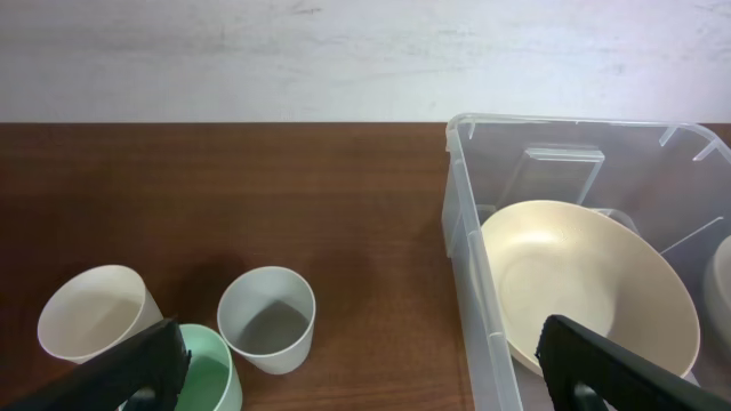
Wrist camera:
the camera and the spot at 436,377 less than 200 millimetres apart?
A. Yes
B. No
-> B
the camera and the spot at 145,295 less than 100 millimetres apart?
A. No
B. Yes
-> A
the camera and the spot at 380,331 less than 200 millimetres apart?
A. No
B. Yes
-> A
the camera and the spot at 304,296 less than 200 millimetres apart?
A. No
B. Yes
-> A
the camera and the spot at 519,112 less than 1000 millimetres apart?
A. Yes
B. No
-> A
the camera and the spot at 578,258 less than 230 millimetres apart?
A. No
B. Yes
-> A
